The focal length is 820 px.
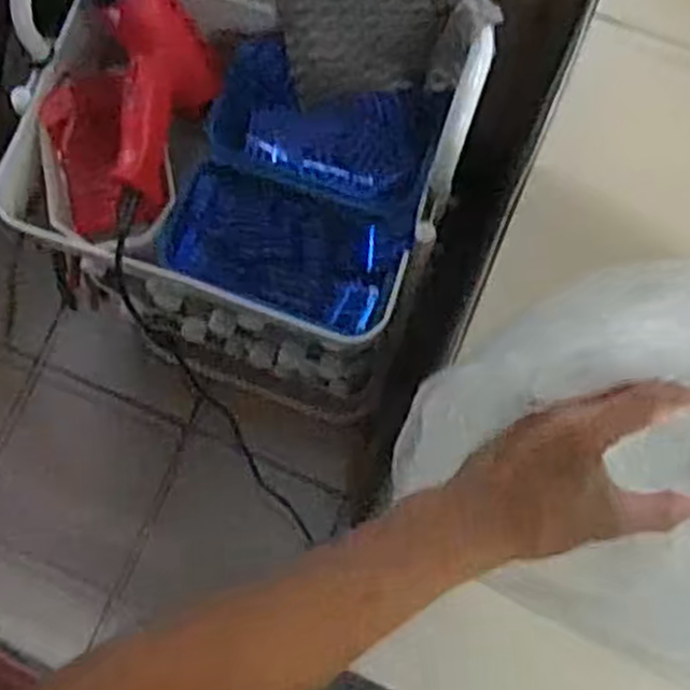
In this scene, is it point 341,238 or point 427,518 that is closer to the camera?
point 427,518

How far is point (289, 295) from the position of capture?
2.647ft

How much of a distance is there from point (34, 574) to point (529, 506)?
126.6 centimetres

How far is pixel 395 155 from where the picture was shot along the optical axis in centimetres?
84.3

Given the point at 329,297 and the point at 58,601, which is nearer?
the point at 329,297

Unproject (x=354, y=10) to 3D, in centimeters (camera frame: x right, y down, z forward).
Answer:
(0.8, -31.5, 74.8)

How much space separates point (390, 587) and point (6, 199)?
581mm

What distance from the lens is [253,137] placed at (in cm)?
84.6

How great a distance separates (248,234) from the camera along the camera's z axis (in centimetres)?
82.0

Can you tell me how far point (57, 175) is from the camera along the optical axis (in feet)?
2.701

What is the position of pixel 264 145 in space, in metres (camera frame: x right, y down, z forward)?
(-0.085, -0.210, 0.846)

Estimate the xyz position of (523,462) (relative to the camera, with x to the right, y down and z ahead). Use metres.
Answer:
(0.090, 0.058, 0.424)

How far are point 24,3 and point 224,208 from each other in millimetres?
263

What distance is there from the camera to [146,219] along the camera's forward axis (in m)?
0.792

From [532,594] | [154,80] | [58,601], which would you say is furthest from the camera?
[58,601]

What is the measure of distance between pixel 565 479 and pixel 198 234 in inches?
19.60

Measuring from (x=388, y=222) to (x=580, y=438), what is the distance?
1.441ft

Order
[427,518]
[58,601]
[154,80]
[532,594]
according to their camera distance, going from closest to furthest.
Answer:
1. [427,518]
2. [532,594]
3. [154,80]
4. [58,601]

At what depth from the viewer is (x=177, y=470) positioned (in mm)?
1485

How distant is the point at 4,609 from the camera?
1.457m

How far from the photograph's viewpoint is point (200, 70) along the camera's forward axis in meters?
0.800

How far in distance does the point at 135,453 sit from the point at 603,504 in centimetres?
118.3
